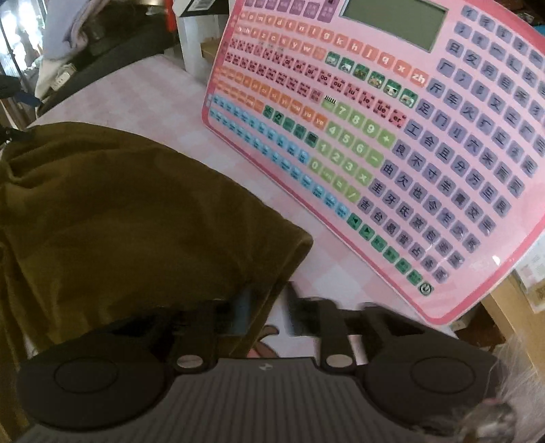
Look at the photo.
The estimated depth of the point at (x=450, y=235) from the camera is 0.127 meters.
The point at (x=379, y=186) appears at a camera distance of 0.154 meters.
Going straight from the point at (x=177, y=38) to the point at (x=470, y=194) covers 0.606 meters.
